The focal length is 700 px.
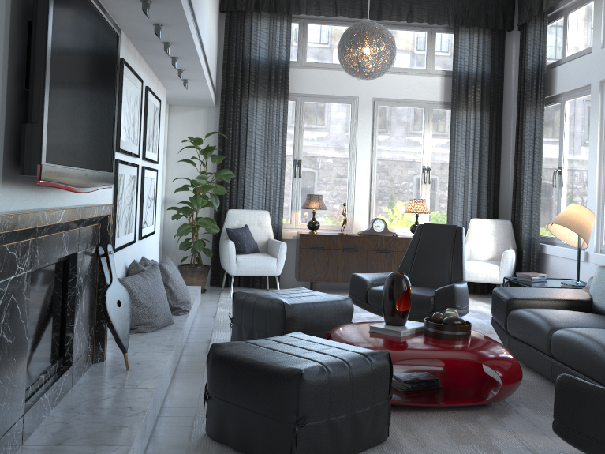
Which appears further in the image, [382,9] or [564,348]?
[382,9]

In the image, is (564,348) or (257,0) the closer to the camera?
(564,348)

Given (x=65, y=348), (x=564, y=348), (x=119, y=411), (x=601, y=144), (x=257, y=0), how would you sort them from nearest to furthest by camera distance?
(x=119, y=411)
(x=65, y=348)
(x=564, y=348)
(x=601, y=144)
(x=257, y=0)

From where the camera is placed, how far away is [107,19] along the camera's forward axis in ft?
9.39

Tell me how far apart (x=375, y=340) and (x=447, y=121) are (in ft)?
15.3

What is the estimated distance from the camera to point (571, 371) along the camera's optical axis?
11.9ft

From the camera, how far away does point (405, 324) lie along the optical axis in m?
3.77

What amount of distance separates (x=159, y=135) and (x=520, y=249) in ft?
12.8

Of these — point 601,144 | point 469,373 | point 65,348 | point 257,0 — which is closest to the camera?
point 65,348

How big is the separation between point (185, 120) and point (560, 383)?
5.70m

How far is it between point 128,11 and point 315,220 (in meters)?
3.95

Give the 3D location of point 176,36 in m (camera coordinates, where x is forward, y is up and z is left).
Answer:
(4.01, 1.10, 0.73)

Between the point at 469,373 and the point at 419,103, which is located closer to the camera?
the point at 469,373

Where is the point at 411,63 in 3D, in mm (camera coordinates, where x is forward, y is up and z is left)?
(7565, 1794, -1197)

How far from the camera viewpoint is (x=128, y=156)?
4.37m

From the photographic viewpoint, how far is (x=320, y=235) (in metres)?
7.06

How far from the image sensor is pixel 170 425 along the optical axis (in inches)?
120

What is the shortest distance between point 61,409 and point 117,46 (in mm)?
1563

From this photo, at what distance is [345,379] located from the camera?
270 cm

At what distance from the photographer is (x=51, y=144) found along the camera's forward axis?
217 cm

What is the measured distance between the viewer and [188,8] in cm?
361

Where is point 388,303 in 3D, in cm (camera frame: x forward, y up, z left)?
(368, -40, -45)

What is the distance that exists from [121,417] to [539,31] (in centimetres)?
588
